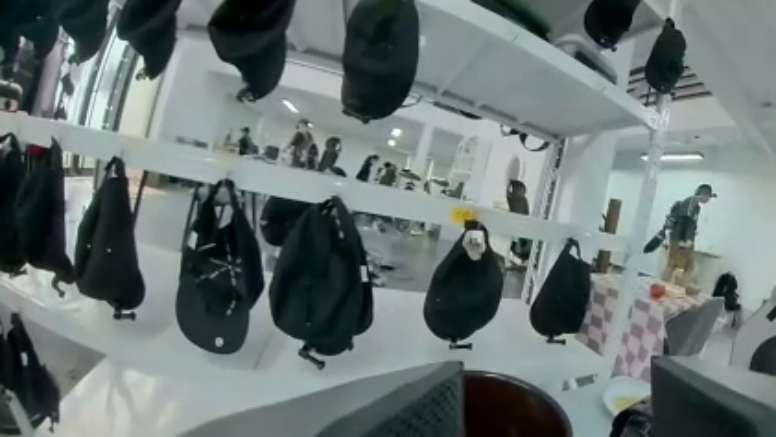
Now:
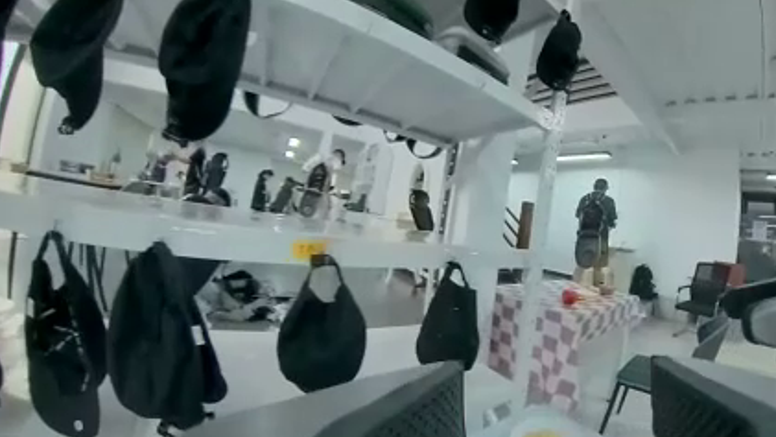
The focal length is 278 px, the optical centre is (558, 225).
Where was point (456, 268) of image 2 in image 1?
[574, 244]
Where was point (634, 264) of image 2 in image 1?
[720, 271]
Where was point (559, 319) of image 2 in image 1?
[647, 310]
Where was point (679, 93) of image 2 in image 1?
[775, 94]
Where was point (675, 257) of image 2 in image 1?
[762, 268]
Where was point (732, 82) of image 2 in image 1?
out of view
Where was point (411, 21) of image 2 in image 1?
[535, 28]
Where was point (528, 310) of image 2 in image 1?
[622, 296]
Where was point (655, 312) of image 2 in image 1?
[735, 322]
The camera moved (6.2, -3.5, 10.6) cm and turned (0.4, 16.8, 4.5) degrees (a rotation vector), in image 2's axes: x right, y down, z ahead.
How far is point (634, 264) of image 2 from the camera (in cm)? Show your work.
In image 1: (720, 271)
Lens distortion: too large to triangulate
Estimated depth ≈ 438.0 cm
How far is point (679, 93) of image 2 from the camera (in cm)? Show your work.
In image 1: (775, 94)
Lens distortion: too large to triangulate
Estimated depth ≈ 300.6 cm
